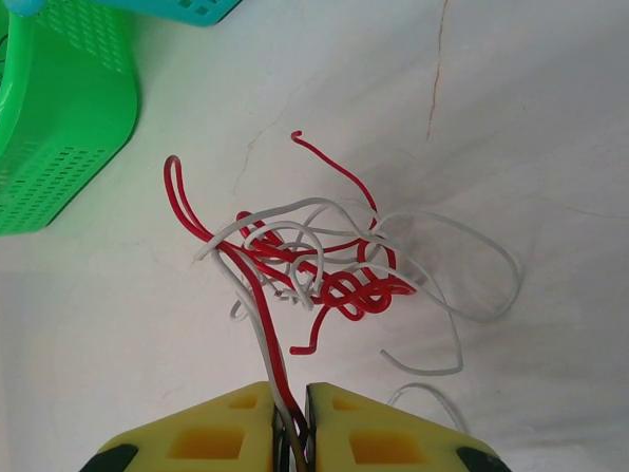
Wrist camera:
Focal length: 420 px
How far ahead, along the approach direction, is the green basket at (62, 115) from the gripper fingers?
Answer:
Around 0.19 m.
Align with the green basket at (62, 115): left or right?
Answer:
Left.
